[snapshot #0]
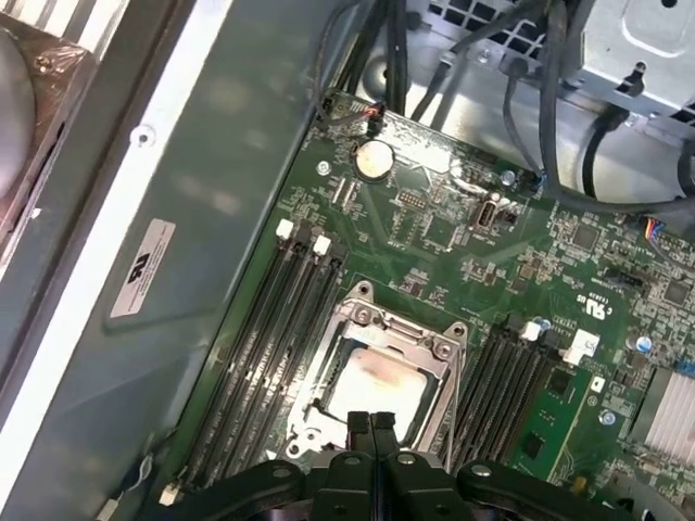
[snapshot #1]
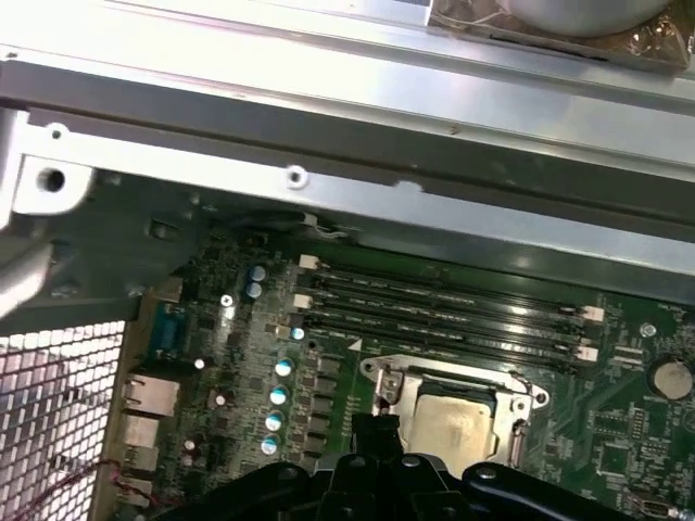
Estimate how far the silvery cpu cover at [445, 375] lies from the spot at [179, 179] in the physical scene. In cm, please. 18.3
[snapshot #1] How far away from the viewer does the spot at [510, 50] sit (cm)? 26.4
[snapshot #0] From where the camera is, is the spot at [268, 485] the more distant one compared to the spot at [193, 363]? Nope.
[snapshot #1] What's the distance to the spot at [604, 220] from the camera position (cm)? 8.6
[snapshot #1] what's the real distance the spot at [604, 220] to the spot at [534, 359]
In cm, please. 16.3
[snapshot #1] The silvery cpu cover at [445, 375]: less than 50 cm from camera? Yep.
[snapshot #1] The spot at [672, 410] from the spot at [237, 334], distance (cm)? 23.9
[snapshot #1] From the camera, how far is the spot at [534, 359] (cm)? 22.9
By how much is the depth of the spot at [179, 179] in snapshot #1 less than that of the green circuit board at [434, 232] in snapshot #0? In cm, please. 14.7
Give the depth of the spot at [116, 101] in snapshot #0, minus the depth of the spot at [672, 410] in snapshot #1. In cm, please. -14.5
